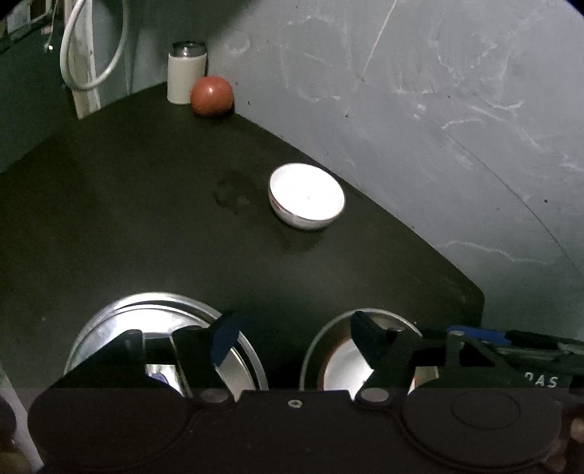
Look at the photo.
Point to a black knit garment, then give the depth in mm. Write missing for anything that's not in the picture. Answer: missing
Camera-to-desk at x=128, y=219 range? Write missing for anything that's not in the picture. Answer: 256 mm.
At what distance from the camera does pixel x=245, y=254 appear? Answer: 273 mm.
